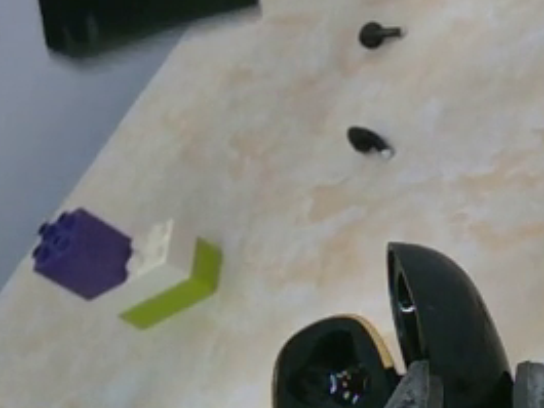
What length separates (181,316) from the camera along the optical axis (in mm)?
560

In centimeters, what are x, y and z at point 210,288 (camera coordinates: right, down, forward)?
(-3.4, 5.0, 54.6)

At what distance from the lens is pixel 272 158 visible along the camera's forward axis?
1.938 feet

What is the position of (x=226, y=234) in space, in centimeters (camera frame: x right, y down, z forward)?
(-2.5, 1.9, 57.6)

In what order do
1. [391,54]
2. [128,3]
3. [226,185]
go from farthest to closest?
1. [226,185]
2. [391,54]
3. [128,3]

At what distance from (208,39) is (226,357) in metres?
0.35

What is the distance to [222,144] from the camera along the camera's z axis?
648mm

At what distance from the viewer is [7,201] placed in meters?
0.82

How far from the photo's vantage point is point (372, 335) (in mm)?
169

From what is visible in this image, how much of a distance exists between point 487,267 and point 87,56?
7.30 inches

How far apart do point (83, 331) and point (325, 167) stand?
0.21 meters

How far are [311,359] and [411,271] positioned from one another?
0.03 metres

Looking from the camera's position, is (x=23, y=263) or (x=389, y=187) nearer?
(x=389, y=187)

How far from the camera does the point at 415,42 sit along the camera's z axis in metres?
0.55

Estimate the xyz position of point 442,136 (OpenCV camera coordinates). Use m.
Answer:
(0.091, -0.037, 0.477)

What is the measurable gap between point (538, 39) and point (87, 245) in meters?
0.27

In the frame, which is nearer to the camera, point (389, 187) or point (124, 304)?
point (389, 187)

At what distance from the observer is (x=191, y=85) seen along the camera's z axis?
0.74m

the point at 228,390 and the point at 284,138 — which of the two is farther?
the point at 284,138

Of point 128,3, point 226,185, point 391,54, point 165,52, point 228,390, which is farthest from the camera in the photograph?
point 165,52

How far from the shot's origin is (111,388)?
0.57 meters

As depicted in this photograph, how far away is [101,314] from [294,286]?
0.18 m

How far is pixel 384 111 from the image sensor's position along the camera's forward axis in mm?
530
